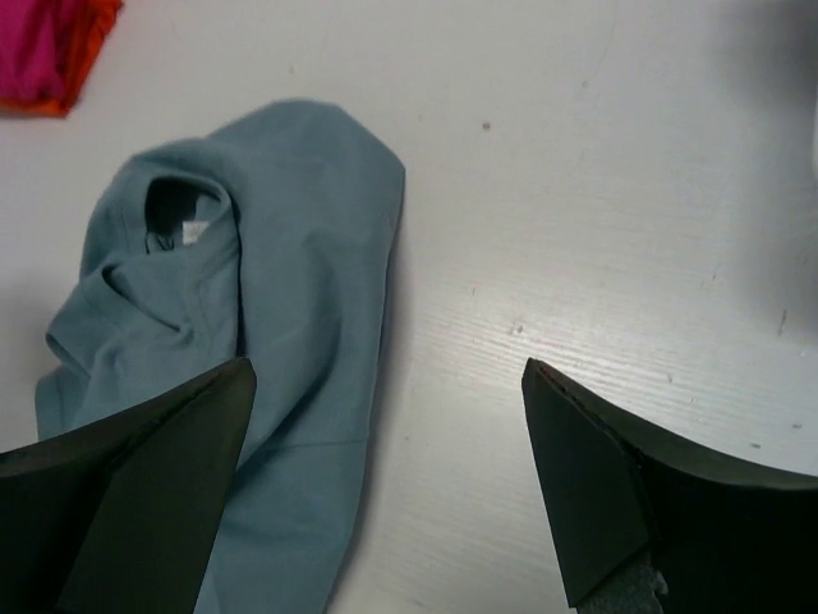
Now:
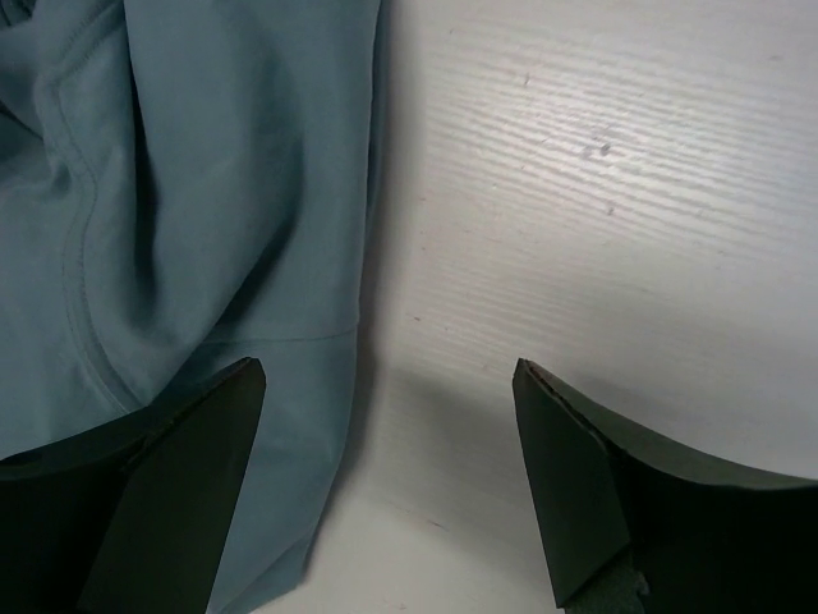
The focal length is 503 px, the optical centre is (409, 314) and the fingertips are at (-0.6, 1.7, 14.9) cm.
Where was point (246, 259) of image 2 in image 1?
[300, 388]
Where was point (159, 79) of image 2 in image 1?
[259, 283]
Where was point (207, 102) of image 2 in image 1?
[288, 296]
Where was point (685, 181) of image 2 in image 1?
[566, 346]
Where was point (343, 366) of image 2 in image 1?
[355, 465]
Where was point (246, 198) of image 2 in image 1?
[305, 350]
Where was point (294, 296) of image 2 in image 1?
[327, 415]
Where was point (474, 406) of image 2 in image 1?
[447, 500]
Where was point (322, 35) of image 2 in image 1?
[359, 263]
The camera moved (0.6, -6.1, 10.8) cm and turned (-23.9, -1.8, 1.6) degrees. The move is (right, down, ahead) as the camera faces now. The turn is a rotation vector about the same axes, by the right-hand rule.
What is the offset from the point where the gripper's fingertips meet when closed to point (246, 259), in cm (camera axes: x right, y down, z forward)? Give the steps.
Same point in image 1: (300, 388)
Lens distortion: small
With the camera's turn undone = (300, 388) rotated by (23.9, 1.8, -1.6) degrees = (313, 177)
Shift in y = 177 − 259 = -82 px
Pixels from centre = 177 − 314 = -137 px
Depth = (focal length × move down − pixels from centre × move ahead) ÷ shift = (503 × (-6.1) − (-137) × 10.8) ÷ (-82) = (-3068.3 − (-1479.6)) ÷ (-82) = -1588.7 ÷ (-82) = 19.4 cm
Right of the camera = (x − centre x) × depth ÷ focal length = (246 − 409) × 19.4 ÷ 503 = -6.3 cm
Down from the camera = (y − centre y) × depth ÷ focal length = (259 − 314) × 19.4 ÷ 503 = -2.1 cm
Offset = (right, down, depth) − fingertips = (-6.3, -2.1, 19.4) − (-0.6, 1.7, 14.9) = (-5.7, -3.8, 4.5) cm
Between the fingers? no
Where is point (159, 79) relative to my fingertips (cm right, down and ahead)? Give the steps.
Same point in image 1: (259, 283)
Lens distortion: small
With the camera's turn undone = (259, 283) rotated by (23.9, 1.8, -1.6) degrees = (255, 59)
Shift in x = 255 − 159 = 96 px
Pixels from centre = 255 − 409 = -154 px
Depth = (focal length × move right − pixels from centre × move ahead) ÷ shift = (503 × 0.6 − (-154) × 10.8) ÷ 96 = (301.8 − (-1663.2)) ÷ 96 = 1965 ÷ 96 = 20.5 cm
Right of the camera ≈ -10.4 cm
Down from the camera ≈ -9.7 cm
Offset = (right, down, depth) − fingertips = (-10.4, -9.7, 20.5) − (-0.6, 1.7, 14.9) = (-9.8, -11.4, 5.6) cm
Between the fingers? no
